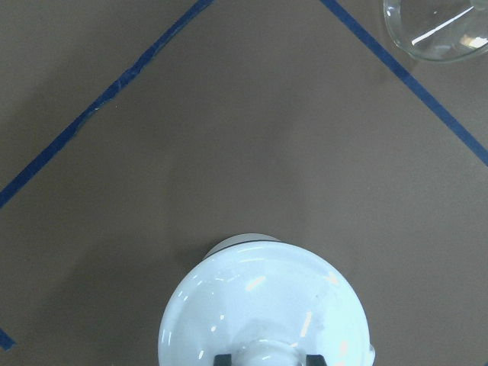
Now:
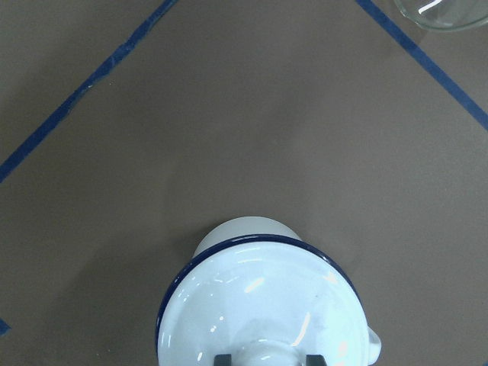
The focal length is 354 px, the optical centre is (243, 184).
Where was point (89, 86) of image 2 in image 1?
[96, 109]
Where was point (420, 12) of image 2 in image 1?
[413, 43]
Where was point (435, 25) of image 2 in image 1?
[426, 56]
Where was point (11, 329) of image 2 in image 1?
[15, 344]
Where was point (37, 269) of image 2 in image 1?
[42, 286]
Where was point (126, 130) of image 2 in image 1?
[131, 151]
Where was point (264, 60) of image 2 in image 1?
[264, 86]
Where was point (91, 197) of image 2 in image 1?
[96, 216]
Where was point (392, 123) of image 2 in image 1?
[386, 147]
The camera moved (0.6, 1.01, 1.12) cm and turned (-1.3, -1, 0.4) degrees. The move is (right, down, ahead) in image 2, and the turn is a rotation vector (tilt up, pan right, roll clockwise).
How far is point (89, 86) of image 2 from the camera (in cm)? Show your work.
In image 1: (96, 109)
Lens distortion: small
With the camera's turn undone = (96, 109) rotated by (1.3, 1, -0.4) degrees = (102, 102)
Parallax in y = 102 - 86 = 16 px
Pixels from centre = 102 - 184 = -82 px
Depth = (focal length * move down - pixels from centre * move ahead) / parallax = (354 * 1.01 - (-82) * 1.12) / 16 = (357.54 - (-91.84)) / 16 = 449.38 / 16 = 28.1 cm
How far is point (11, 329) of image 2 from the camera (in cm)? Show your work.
In image 1: (15, 344)
Lens distortion: small
With the camera's turn undone = (15, 344) rotated by (1.3, 1, -0.4) degrees = (27, 334)
Parallax in x = 27 - 11 = 16 px
Pixels from centre = 27 - 243 = -216 px
Depth = (focal length * move right - pixels from centre * move ahead) / parallax = (354 * 0.6 - (-216) * 1.12) / 16 = (212.4 - (-241.92)) / 16 = 454.32 / 16 = 28.4 cm
